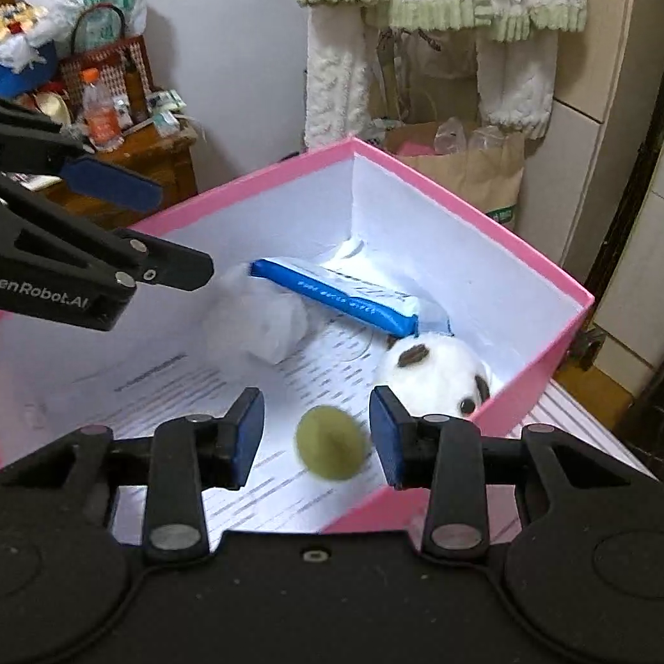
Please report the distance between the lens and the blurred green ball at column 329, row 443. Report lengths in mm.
From the viewpoint of this photo, the blurred green ball at column 329, row 443 is 254 millimeters away.
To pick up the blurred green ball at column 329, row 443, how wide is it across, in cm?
Width-wise, the blurred green ball at column 329, row 443 comes in at 4.5 centimeters.
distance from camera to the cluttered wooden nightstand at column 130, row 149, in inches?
Measured from the camera, the cluttered wooden nightstand at column 130, row 149 is 34.8 inches away.
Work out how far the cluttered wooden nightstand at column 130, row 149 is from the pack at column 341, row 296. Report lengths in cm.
Straight-line distance, the cluttered wooden nightstand at column 130, row 149 to the pack at column 341, row 296: 76.7 centimeters.
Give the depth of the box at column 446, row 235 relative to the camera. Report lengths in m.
The depth of the box at column 446, row 235 is 0.298 meters.
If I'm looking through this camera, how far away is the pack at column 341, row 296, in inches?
The pack at column 341, row 296 sits 11.4 inches from the camera.
